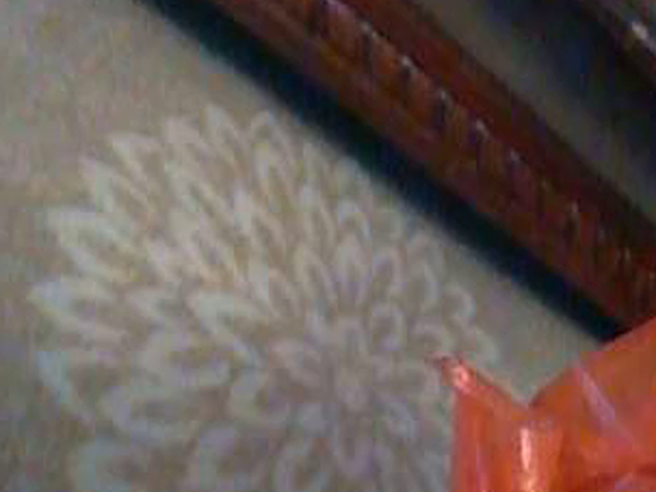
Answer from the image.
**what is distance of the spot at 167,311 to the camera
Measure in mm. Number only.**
489

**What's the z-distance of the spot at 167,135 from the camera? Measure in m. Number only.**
0.572

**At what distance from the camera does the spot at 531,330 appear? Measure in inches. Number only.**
29.4

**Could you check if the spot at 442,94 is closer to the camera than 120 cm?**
Yes

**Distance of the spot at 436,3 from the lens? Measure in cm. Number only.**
57.0

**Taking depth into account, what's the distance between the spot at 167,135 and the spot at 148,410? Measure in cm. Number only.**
18.9

